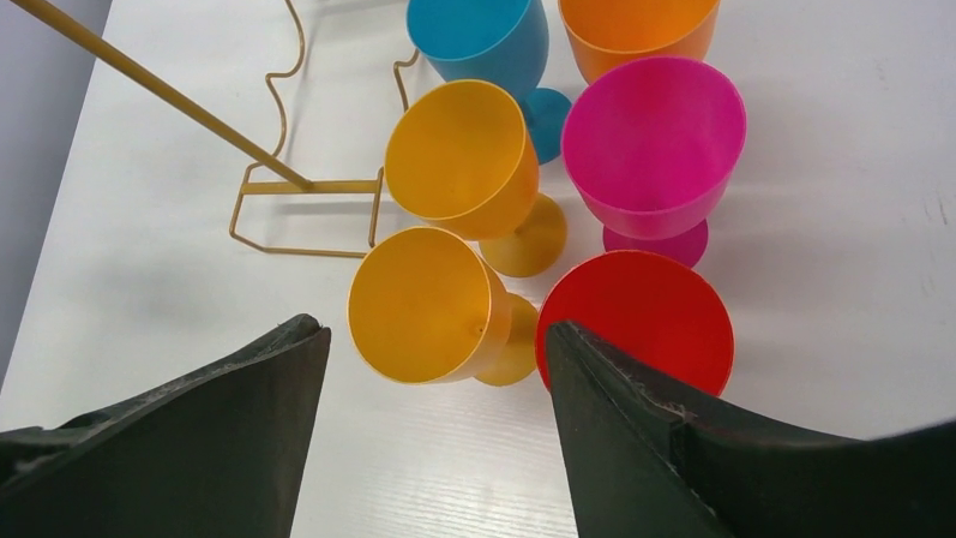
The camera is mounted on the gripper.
**Question:** If the picture were rotated 90 degrees clockwise, would the blue cup at pixel 474,16 appear above or below the orange cup at pixel 632,18?
**Answer:** Above.

**Question:** To push the orange cup at pixel 632,18 closer to the blue cup at pixel 474,16, which way in the camera image should the gripper shove it, right or left?
**Answer:** Left.

